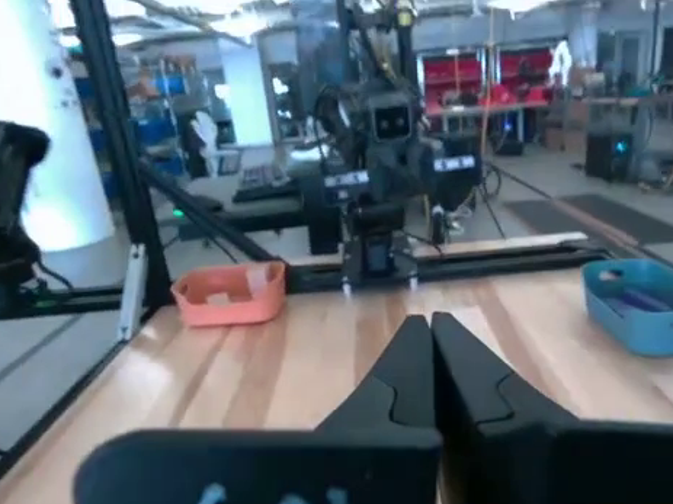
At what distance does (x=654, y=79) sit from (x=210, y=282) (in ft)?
15.277

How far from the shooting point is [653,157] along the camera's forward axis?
4048 mm

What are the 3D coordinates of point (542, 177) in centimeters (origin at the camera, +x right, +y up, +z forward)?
(197.9, 71.1, 434.6)

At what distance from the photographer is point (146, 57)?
150.52 inches

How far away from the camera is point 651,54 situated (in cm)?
388.2

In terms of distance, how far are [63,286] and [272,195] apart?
530mm

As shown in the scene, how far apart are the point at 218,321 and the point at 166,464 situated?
2.236ft

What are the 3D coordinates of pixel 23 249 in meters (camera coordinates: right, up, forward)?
(-0.496, 0.004, 0.791)

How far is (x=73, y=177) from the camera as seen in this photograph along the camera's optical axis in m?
3.865

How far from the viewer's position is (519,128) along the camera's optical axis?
14.050 feet

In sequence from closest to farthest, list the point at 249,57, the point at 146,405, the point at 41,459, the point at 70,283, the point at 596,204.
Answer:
the point at 41,459 → the point at 146,405 → the point at 70,283 → the point at 249,57 → the point at 596,204

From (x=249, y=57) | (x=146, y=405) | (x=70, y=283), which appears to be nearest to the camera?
(x=146, y=405)

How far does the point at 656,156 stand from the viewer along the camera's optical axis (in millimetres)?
4038

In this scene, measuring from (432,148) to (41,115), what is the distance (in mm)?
4025

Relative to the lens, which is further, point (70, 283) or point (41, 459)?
point (70, 283)

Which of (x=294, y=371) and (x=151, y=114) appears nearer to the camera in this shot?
(x=294, y=371)

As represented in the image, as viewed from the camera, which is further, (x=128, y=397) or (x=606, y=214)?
(x=606, y=214)

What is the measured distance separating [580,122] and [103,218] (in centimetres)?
432.9

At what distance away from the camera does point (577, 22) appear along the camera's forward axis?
400.0 centimetres

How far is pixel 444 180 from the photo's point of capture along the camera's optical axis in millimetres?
539

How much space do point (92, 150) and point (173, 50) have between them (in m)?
1.047

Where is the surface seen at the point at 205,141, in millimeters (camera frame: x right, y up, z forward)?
(-953, 814, 3568)

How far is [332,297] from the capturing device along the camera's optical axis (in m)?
0.761
